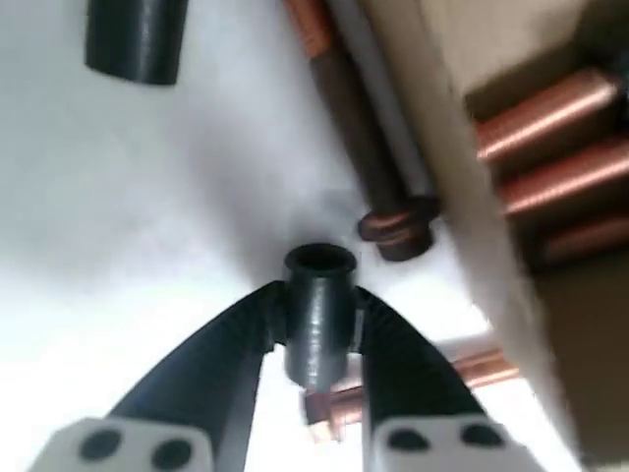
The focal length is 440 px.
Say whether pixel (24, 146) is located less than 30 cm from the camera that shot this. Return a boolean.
True
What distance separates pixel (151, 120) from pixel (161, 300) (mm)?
About 49 mm.
